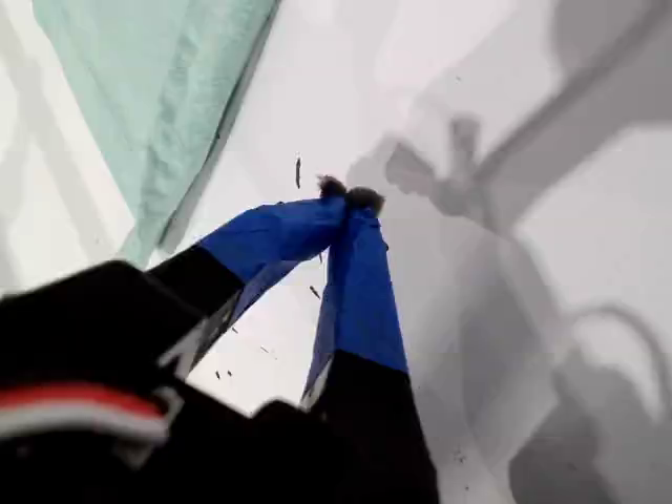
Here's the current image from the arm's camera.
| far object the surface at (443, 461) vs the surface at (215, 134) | The surface at (215, 134). |
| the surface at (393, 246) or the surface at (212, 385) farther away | The surface at (212, 385). |
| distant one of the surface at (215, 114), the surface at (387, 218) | The surface at (215, 114). |
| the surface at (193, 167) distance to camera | 0.24 m. |
